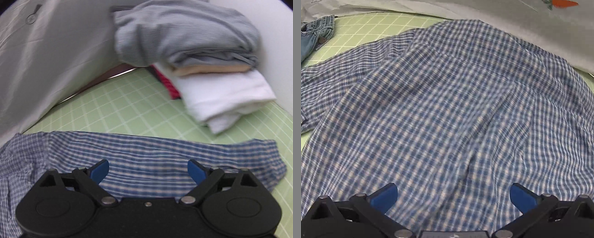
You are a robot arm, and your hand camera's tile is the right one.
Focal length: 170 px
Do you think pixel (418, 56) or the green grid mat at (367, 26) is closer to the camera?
pixel (418, 56)
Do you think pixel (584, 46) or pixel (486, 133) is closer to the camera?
pixel (486, 133)
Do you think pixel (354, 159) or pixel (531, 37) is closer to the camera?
pixel (354, 159)
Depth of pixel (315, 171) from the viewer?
roughly 180 millimeters
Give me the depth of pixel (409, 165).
roughly 195 millimeters
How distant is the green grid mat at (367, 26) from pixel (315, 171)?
roughly 348 millimeters
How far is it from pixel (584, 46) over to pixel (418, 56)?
roughly 376 millimeters
